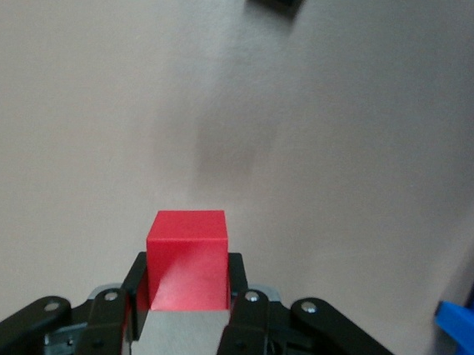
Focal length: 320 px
Q1. Depth reading at the red cube, in cm? Format: JSON
A1. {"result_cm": 13.6}

Q2. What does the red cube measure across, in cm? Format: JSON
A2. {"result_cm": 3.5}

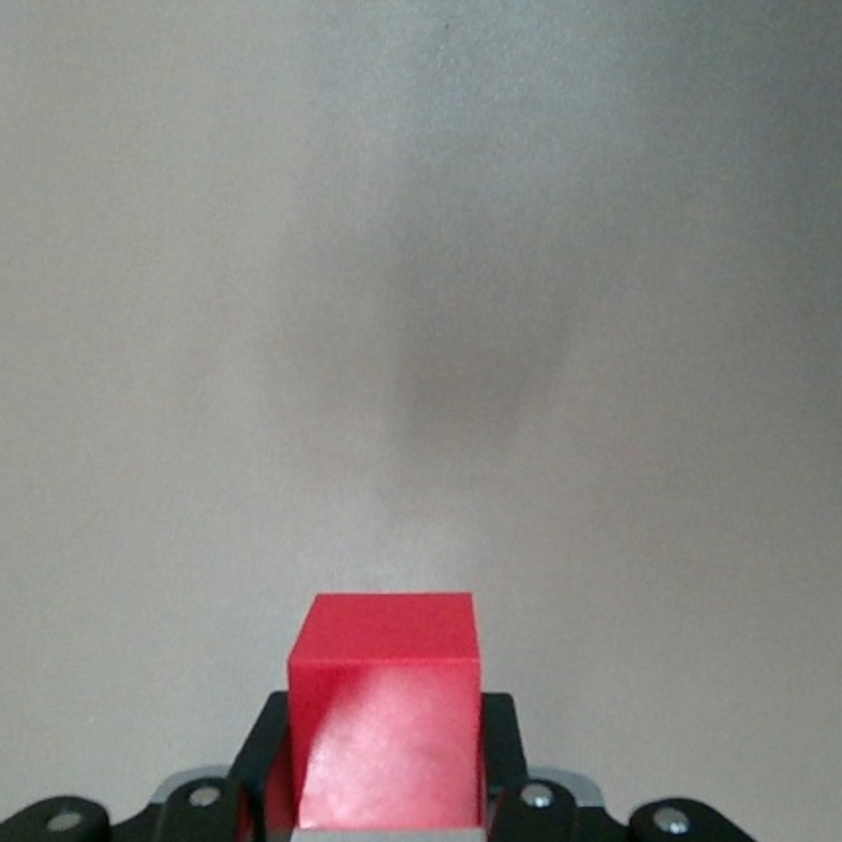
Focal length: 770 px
Q3. Depth reading at the red cube, in cm? Format: JSON
A3. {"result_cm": 13.6}

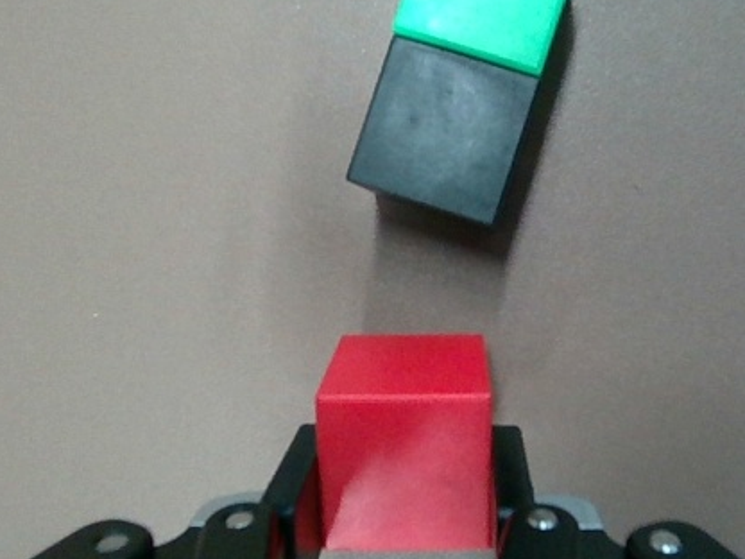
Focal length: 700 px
Q4. Depth reading at the red cube near [405, 421], in cm? Format: JSON
A4. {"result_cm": 13.6}

